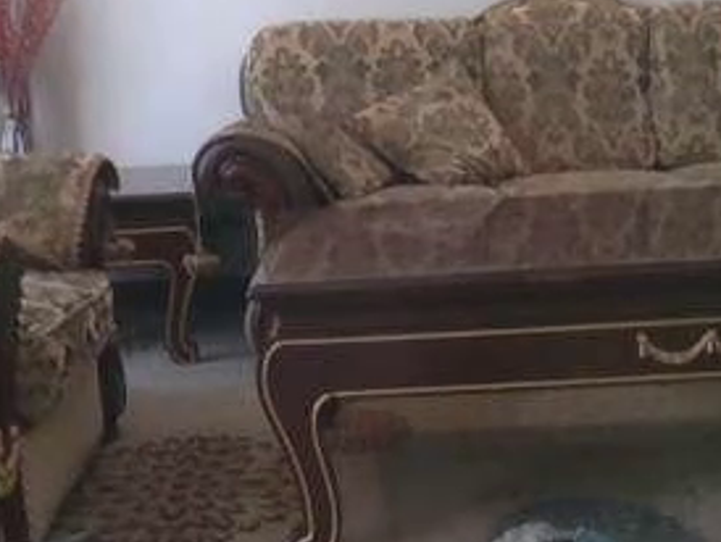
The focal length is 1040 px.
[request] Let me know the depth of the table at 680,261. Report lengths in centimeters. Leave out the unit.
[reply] 164.3
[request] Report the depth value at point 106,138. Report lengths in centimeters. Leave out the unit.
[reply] 366.6
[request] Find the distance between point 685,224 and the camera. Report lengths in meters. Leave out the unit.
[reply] 1.959
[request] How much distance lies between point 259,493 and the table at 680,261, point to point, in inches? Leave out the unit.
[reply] 37.2
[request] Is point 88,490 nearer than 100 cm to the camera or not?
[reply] No
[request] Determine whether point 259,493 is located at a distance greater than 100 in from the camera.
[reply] No
